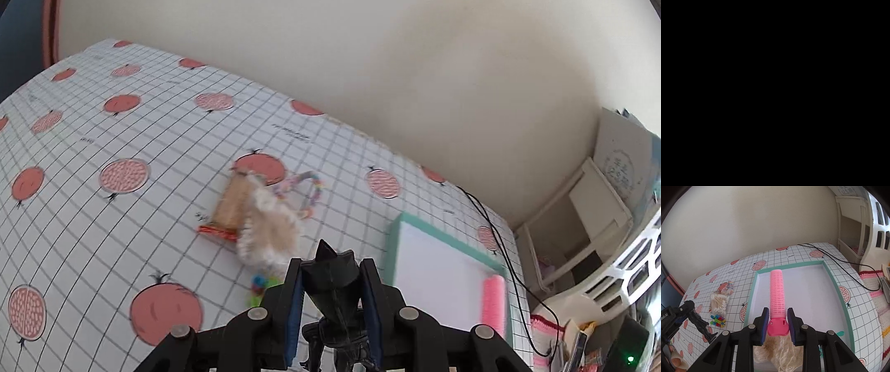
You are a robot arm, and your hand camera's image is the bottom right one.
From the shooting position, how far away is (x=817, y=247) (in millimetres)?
368

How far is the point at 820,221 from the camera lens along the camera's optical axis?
0.343 meters

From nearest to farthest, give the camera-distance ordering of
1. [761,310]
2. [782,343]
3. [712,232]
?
[782,343] → [761,310] → [712,232]

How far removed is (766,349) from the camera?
0.128 m

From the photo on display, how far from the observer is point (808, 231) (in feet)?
1.305

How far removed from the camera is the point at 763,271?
0.976ft

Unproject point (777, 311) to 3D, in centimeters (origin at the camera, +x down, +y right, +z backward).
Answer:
(3.4, 0.1, -11.7)

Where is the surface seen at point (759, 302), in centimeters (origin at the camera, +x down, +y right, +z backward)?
(4.5, -5.1, -24.7)

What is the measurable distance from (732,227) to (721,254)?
0.228 meters

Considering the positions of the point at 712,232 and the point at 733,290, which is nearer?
the point at 733,290

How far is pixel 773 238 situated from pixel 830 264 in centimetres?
33.9

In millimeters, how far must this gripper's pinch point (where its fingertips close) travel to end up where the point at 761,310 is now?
111

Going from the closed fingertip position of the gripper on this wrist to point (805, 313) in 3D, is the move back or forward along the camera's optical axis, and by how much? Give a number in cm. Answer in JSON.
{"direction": "forward", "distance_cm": 6.5}

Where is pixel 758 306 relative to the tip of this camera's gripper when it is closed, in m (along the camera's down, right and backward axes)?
(0.018, -0.053, -0.110)

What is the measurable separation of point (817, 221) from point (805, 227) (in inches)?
3.26

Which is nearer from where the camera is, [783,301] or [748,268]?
[783,301]

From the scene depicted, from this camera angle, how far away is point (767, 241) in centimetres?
46.0

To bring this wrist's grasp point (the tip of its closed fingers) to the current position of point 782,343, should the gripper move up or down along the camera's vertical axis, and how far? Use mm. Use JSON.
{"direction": "down", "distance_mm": 54}

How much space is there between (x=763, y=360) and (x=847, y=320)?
184 mm

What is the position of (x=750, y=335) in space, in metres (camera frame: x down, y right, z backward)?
(0.042, -0.024, -0.066)

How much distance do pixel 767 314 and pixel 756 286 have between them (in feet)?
0.604

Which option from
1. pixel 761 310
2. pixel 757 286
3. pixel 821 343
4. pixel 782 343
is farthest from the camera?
pixel 757 286

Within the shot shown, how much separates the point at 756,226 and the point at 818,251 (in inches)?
13.60

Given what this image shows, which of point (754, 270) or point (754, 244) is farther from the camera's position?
point (754, 244)

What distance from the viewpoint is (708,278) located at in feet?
1.562

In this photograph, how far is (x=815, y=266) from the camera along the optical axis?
26.9 cm

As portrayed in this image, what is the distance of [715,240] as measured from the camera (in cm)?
42.4
